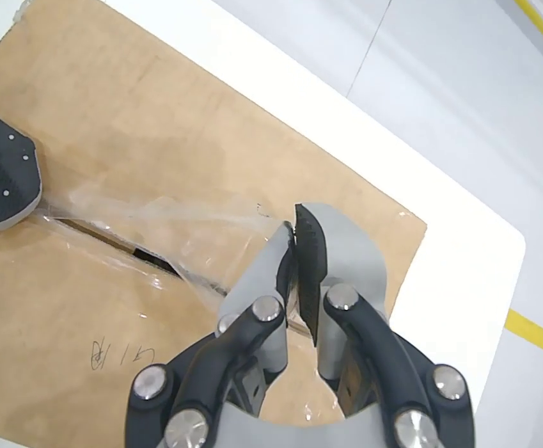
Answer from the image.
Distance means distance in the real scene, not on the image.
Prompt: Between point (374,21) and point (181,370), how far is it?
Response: 137.6 centimeters

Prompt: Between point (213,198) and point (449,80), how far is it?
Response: 140.2 centimeters

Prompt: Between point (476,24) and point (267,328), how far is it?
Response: 179.4 centimeters

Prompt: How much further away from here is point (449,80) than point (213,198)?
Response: 100.7 centimeters

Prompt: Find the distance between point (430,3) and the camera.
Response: 120.5 centimeters

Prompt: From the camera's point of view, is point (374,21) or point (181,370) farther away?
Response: point (374,21)

